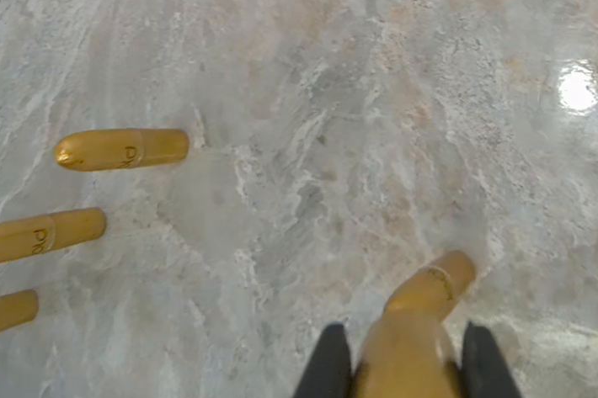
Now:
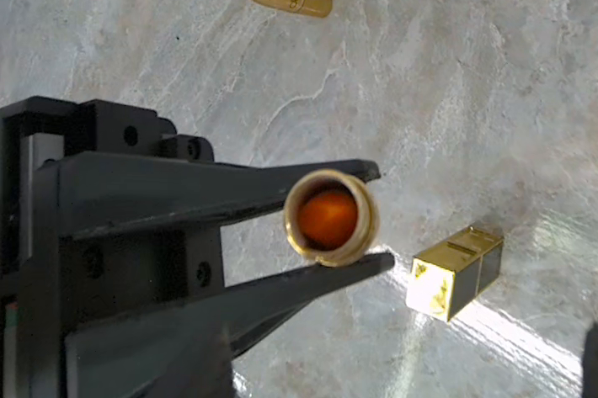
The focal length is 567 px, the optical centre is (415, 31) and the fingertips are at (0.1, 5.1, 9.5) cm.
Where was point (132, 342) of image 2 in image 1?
out of view
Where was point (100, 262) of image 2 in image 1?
out of view
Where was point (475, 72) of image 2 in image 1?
[183, 360]
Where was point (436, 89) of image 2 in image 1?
[149, 387]
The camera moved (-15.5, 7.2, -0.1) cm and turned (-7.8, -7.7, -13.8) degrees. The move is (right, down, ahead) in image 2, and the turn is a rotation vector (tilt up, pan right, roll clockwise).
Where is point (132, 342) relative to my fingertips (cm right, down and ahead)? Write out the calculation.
Match in image 1: out of view, so can't triangulate
Depth by eye ≈ 14.5 cm
Right of the camera ≈ -7.2 cm
Down from the camera ≈ 7.4 cm
From the fingertips = (right, down, depth) - fingertips = (-7.2, 7.4, 14.5) - (0.1, 5.1, 9.5) = (-7.3, 2.3, 5.0) cm
Between the fingers? no
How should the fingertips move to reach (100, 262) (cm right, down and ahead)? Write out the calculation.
Match in image 1: out of view, so can't triangulate
Depth by eye ≈ 15.8 cm
Right of the camera ≈ -8.8 cm
Down from the camera ≈ 6.0 cm
From the fingertips = (right, down, depth) - fingertips = (-8.8, 6.0, 15.8) - (0.1, 5.1, 9.5) = (-8.9, 0.9, 6.3) cm
Between the fingers? no
